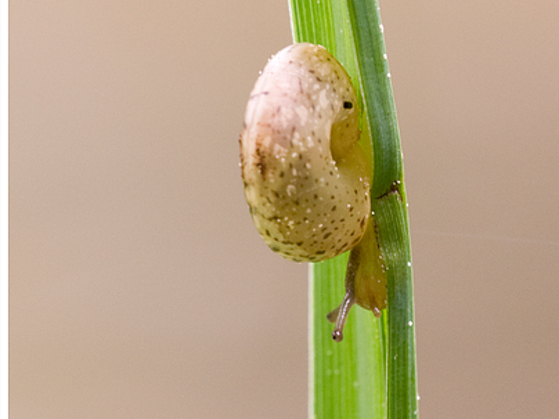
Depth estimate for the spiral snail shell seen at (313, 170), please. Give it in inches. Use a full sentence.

The spiral snail shell seen at (313, 170) appears at a camera distance of 1.5 inches.

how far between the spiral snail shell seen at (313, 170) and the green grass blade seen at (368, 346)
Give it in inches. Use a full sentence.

A straight line from the spiral snail shell seen at (313, 170) to the green grass blade seen at (368, 346) would be 0.3 inches long.

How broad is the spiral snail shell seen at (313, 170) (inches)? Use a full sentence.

A grasp on the spiral snail shell seen at (313, 170) requires a jaw opening of about 0.2 inches.

